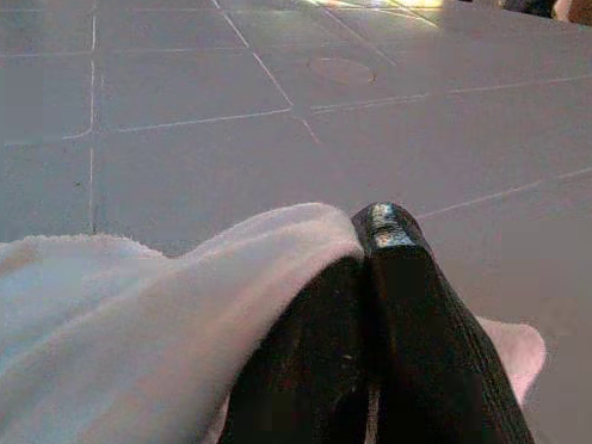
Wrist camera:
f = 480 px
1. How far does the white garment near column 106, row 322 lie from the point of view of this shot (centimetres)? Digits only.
7.6
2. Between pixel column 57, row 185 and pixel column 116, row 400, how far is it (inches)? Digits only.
6.6
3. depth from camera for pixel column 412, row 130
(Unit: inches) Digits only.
11.5
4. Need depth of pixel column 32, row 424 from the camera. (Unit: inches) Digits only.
2.8
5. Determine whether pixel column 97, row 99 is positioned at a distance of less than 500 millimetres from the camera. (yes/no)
Yes
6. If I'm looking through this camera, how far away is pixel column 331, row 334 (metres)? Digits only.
0.063
